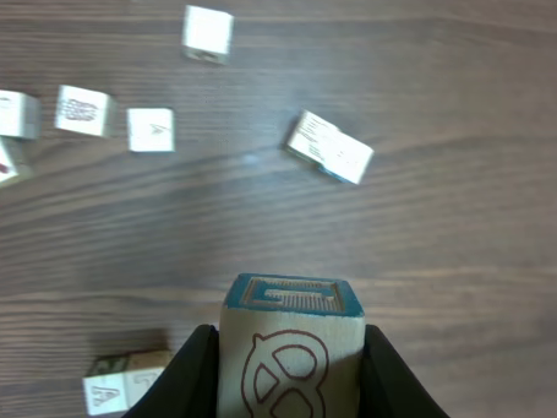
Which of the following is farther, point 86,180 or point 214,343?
point 86,180

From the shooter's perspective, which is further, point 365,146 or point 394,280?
point 394,280

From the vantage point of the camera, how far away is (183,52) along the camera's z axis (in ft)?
1.030

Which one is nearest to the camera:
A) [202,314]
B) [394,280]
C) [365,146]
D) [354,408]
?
[354,408]

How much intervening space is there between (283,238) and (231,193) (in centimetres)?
5.8

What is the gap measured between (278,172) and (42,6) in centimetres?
22.0

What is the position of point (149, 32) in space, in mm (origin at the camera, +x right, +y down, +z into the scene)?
(-101, -138, 310)

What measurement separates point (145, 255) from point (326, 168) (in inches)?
6.36

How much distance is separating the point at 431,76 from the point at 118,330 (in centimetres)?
34.1

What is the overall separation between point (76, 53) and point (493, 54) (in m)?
0.350

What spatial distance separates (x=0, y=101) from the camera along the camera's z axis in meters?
0.270

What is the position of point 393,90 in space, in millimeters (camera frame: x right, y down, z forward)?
(99, -102, 340)

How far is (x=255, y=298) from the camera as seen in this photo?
85 millimetres

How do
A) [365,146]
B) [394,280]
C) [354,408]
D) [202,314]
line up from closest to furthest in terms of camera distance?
[354,408], [365,146], [202,314], [394,280]

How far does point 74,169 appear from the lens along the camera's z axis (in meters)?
0.310

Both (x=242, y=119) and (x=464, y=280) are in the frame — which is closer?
(x=242, y=119)

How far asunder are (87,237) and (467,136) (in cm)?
33.4

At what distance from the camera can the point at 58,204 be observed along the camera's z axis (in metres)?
0.310

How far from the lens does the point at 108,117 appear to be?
0.290 m

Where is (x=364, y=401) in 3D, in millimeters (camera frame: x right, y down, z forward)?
(16, 37, 76)

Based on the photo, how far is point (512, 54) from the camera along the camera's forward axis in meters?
0.352

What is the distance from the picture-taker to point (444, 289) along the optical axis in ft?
1.190

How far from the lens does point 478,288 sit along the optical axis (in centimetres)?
36.7
